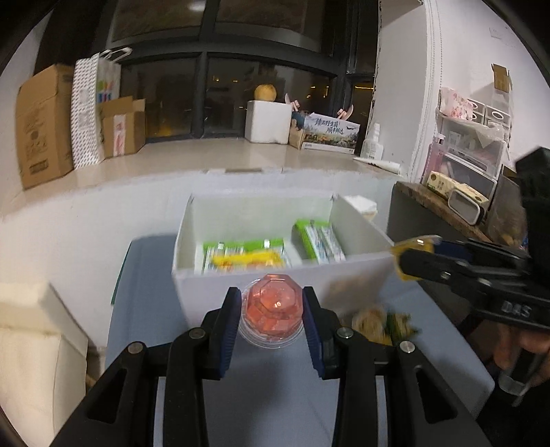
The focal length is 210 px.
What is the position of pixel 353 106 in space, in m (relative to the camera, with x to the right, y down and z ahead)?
(0.412, -0.661, 0.852)

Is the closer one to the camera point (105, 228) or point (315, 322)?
point (315, 322)

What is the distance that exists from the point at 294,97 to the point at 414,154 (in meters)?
0.64

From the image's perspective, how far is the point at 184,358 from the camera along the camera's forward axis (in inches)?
2.43

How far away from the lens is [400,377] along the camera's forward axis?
50 mm

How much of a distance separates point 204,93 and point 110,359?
3.189 ft

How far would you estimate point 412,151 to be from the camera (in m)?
0.64

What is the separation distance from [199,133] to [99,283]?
0.74m

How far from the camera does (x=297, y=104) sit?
84.7cm

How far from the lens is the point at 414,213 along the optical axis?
833mm

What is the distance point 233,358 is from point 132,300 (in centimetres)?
18.7

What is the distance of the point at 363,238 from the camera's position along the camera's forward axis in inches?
13.16

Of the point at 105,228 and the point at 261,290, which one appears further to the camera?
the point at 105,228

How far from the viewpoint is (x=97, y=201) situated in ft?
1.15

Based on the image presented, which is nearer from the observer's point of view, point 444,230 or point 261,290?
point 261,290

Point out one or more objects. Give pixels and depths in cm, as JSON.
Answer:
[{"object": "red cup", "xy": [272, 309], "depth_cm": 10.0}]

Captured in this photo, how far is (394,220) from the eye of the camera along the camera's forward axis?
79.1 centimetres

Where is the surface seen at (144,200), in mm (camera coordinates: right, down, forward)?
(-280, -83, 402)
